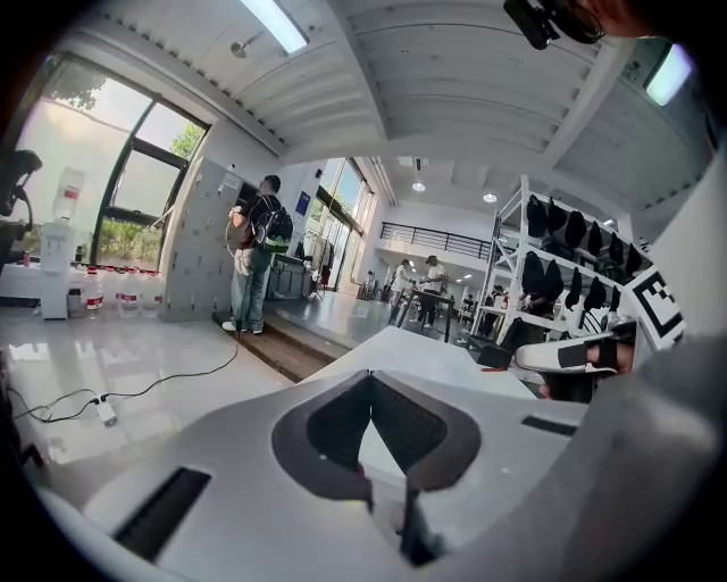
camera distance difference the spot at (467, 196) vs the spot at (495, 248) - 13 ft.
farthest of the spot at (439, 362) and the spot at (350, 150) - The spot at (350, 150).
lens-to-spot at (308, 214) distance - 11 ft.
the spot at (303, 358) z-depth - 5 ft.
depth reading for the spot at (406, 168) - 17 ft.
distance the spot at (495, 248) to the spot at (406, 168) - 17 ft.
est. distance the spot at (303, 358) to the spot at (439, 362) - 5 ft.
